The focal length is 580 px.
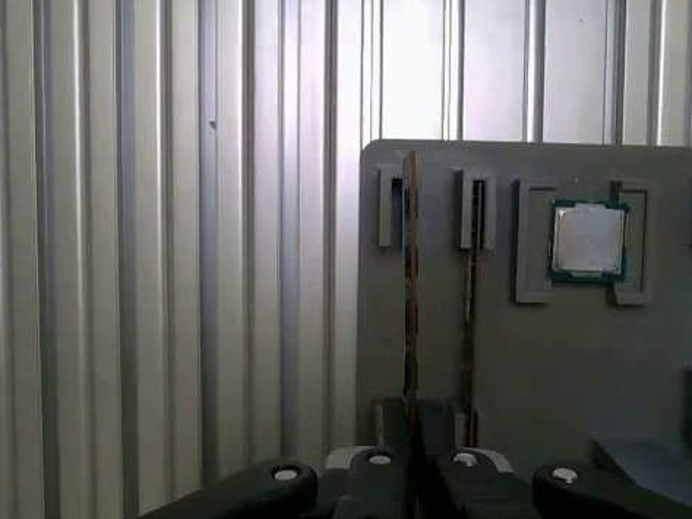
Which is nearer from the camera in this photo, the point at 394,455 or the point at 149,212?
the point at 394,455

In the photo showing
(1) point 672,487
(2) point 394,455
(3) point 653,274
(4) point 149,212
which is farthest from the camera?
(4) point 149,212

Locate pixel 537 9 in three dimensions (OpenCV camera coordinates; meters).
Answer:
(0.093, -0.121, 0.272)

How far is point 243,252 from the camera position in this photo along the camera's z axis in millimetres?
285

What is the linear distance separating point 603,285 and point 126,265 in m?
0.23

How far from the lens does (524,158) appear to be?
27.0 cm

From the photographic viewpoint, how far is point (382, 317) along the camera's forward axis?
280 mm

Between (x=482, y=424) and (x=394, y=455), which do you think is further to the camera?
(x=482, y=424)

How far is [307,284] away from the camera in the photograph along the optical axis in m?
0.28

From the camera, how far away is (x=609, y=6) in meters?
0.27

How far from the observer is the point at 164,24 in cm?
27.6

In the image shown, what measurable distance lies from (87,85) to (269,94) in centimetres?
8.9

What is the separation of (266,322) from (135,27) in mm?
156

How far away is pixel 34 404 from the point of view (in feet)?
0.97

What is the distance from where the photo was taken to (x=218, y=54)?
0.28 m

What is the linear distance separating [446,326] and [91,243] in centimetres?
17.8

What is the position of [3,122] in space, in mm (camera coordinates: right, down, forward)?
(-166, -67, 283)

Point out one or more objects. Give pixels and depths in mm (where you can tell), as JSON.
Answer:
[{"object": "processor chip", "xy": [588, 240], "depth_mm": 261}, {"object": "ram", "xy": [408, 277]}, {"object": "holder", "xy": [588, 379], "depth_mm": 279}]
